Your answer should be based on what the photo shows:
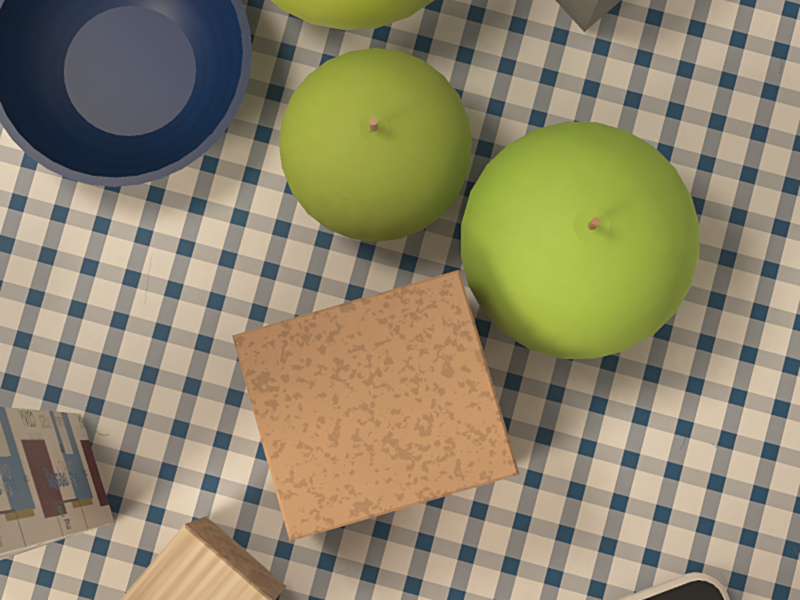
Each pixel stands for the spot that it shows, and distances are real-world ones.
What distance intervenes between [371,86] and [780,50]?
15.4cm

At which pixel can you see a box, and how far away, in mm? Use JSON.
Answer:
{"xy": [375, 405], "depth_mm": 477}

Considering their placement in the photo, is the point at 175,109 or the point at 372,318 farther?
the point at 175,109

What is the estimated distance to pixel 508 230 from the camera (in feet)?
1.59

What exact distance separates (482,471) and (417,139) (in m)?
0.10

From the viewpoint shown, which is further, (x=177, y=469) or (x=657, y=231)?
(x=177, y=469)

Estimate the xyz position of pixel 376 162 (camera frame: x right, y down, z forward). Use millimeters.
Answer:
(-7, -43, 494)

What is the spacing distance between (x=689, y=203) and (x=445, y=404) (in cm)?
10.1

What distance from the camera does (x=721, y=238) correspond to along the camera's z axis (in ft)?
1.80

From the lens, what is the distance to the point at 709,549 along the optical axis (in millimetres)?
540

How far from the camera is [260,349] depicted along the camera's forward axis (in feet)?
1.57

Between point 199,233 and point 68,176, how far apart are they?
5.1cm

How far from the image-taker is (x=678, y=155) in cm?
55.2

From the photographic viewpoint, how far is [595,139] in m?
0.49

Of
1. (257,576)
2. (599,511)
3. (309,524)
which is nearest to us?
(309,524)

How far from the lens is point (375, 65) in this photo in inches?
19.76

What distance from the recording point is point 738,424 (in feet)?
1.78

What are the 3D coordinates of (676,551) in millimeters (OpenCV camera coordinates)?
(94, 85, 540)
